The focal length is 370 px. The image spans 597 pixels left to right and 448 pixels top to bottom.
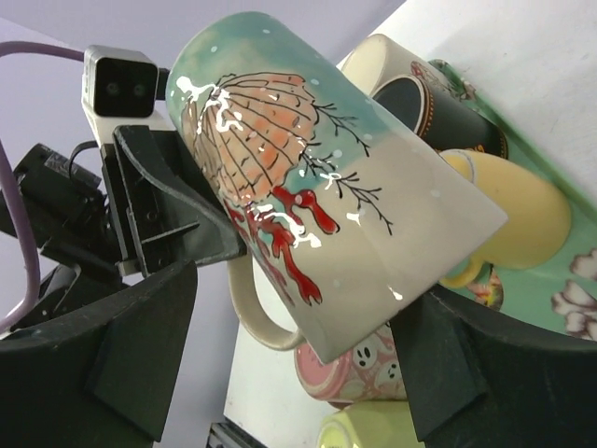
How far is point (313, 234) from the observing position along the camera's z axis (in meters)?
0.117

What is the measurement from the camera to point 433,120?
0.971 feet

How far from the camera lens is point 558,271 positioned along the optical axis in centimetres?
27.6

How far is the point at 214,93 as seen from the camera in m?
0.147

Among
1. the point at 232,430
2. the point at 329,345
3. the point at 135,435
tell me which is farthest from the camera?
the point at 232,430

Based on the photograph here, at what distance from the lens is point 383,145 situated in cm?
11.8

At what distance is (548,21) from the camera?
0.347m

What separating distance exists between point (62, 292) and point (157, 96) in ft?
0.576

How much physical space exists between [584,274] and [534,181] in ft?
0.247

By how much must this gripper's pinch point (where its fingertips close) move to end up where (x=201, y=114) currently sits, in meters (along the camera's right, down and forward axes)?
(-0.036, -0.063, 0.001)

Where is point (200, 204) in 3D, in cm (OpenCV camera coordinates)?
(-5.3, -1.0, 20.3)

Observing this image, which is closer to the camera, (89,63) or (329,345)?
(329,345)

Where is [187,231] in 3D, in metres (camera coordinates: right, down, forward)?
(-0.065, 0.005, 0.219)

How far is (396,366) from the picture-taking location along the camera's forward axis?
31.7cm

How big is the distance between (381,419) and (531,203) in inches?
7.73

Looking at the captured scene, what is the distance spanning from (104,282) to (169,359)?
219 mm

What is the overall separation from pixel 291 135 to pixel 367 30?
2.111 feet

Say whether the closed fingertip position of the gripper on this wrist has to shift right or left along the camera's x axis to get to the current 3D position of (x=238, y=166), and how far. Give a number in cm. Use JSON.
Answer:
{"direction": "left", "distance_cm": 1.9}

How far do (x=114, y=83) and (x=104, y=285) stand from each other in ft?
0.528

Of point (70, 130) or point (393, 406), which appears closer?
point (393, 406)

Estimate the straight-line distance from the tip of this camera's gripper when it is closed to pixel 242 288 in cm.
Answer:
6.9

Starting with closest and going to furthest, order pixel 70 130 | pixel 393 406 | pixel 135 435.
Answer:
pixel 135 435 → pixel 393 406 → pixel 70 130

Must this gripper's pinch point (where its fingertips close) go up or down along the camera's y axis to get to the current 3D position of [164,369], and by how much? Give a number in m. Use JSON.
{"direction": "down", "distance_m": 0.028}

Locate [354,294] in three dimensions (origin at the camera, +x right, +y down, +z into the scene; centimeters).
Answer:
(1.7, 2.2, 11.1)

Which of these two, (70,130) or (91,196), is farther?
(70,130)

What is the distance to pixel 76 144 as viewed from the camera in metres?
0.767

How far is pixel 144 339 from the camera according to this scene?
0.100m
